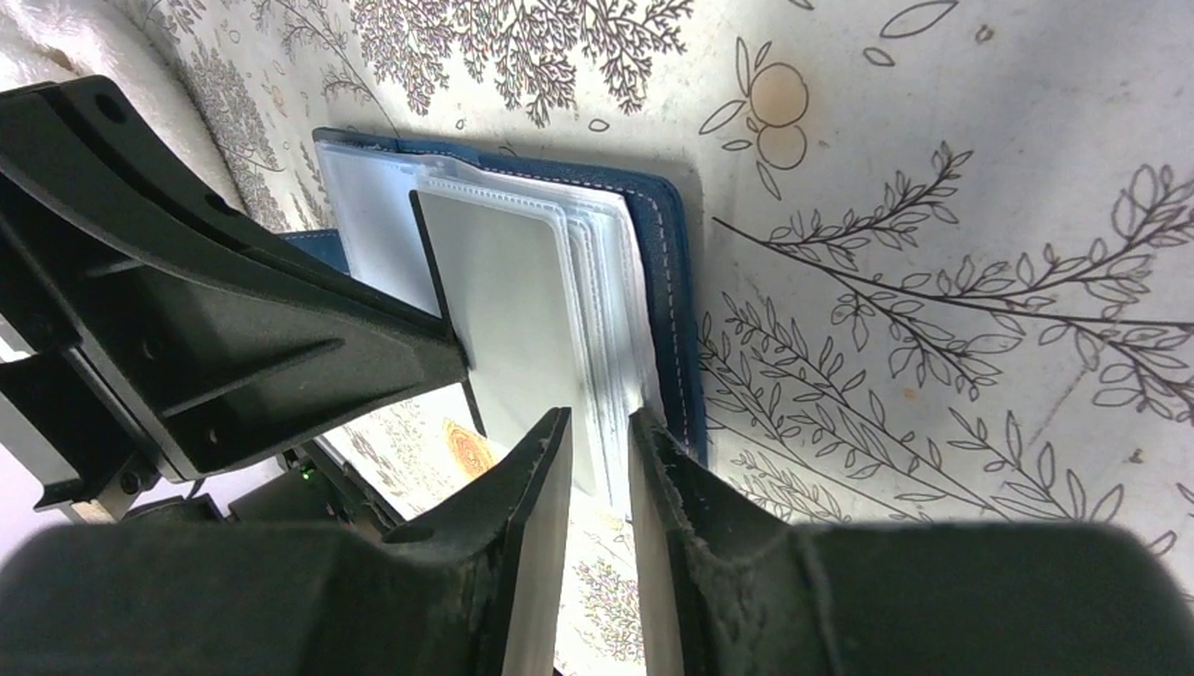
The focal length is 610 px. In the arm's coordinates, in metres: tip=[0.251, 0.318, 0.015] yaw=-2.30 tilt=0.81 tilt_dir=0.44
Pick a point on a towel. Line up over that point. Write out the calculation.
Towel: at (68, 38)
Spot straight below the gripper: (611, 411)
Offset right in the image: about -0.298 m
Offset up in the image: about 0.064 m
Image right, in the arm's axes = (cos(yaw), sin(yaw)) = (cos(-2.30), sin(-2.30)) = (-0.666, -0.746)
Image up, in the arm's axes = (-sin(yaw), cos(yaw)) = (0.746, -0.666)
Move = offset right * image right + offset up * image up = -0.298 * (-0.666, -0.746) + 0.064 * (0.746, -0.666) = (0.246, 0.180) m
Goal = tip + move = (0.251, 0.318) + (0.246, 0.180) = (0.497, 0.498) m
Length of the move = sqrt(0.246^2 + 0.180^2) = 0.305 m
Lined up before moving (within 0.02 m)? 0.305 >= 0.02, so no
